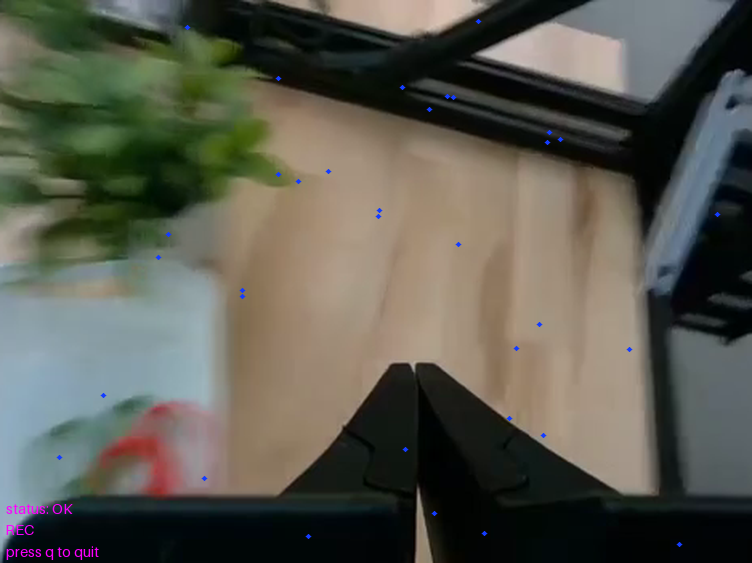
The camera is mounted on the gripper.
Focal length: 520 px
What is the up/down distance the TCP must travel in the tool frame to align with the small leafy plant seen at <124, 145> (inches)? 1.6 inches up
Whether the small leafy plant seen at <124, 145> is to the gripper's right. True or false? false
